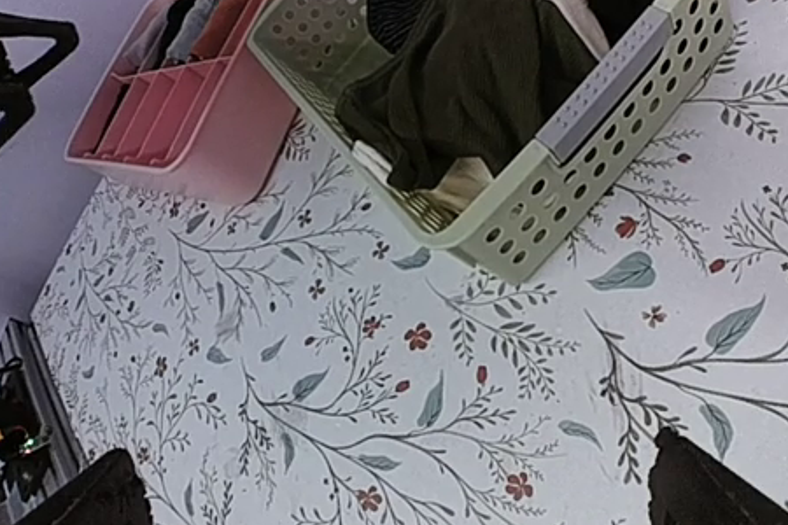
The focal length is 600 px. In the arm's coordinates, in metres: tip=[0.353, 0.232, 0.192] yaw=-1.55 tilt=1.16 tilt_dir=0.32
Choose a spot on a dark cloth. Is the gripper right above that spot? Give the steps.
Dark cloth: pixel (475, 79)
Going straight down, the gripper lands at: (641, 502)
Error right in the image: about -0.024 m
Error up in the image: about 0.203 m
Image right, in the arm's axes = (cos(yaw), sin(yaw)) = (cos(-1.55), sin(-1.55)) = (0.021, -1.000)
Image up, in the arm's axes = (-sin(yaw), cos(yaw)) = (1.000, 0.021)
Move = error right * image right + error up * image up = -0.024 * (0.021, -1.000) + 0.203 * (1.000, 0.021) = (0.202, 0.028) m
New position = tip + move = (0.353, 0.232) + (0.202, 0.028) = (0.555, 0.260) m
Distance to move = sqrt(0.202^2 + 0.028^2) = 0.204 m
Lined up (within 0.02 m)? 0.204 >= 0.02, so no
